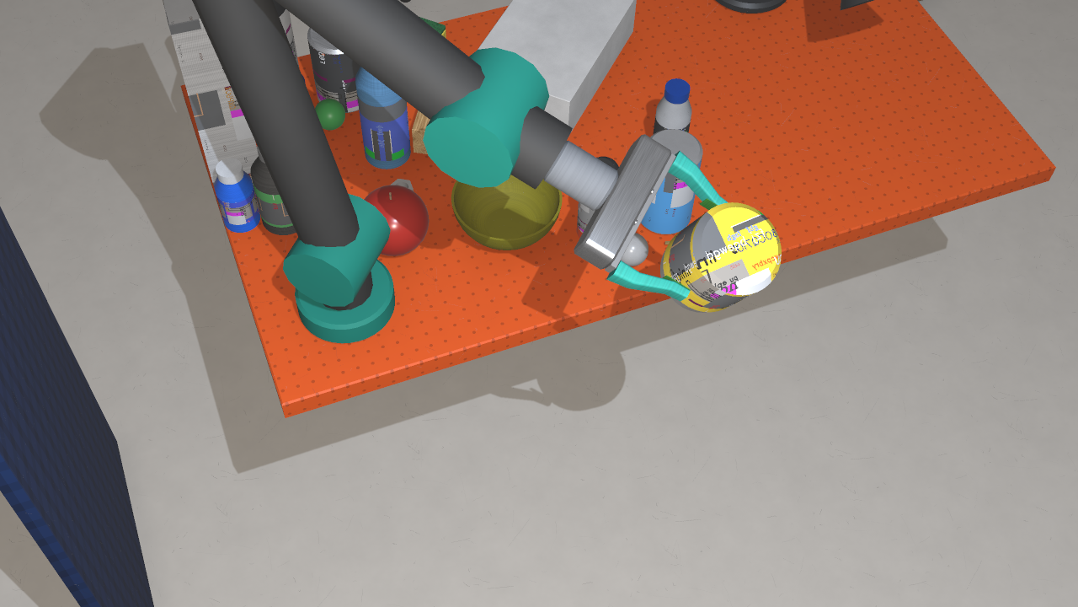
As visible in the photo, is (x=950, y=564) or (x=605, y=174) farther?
(x=950, y=564)

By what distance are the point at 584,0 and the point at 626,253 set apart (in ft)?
1.32

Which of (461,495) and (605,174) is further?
(461,495)

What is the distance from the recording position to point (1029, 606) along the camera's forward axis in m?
2.11

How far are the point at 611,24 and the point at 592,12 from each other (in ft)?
0.11

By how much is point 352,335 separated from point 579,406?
3.116ft

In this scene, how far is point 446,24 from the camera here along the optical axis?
5.745ft

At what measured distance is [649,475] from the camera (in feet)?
7.34

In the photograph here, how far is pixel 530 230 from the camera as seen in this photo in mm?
1533

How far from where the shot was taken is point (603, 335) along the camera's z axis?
241.0 cm

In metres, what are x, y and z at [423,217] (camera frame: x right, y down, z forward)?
(-0.135, -0.100, 1.475)

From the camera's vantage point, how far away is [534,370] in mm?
2361

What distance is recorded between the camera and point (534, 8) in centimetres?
167.7

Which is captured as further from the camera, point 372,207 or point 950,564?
point 950,564

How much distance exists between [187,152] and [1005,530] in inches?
69.35

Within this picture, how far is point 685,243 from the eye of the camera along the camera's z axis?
113.4 centimetres

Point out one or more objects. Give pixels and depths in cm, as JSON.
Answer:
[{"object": "jar", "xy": [723, 257], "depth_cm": 111.2}, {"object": "bottle", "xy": [382, 122], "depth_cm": 152.5}]

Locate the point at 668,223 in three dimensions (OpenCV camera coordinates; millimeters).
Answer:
(155, -95, 1519)
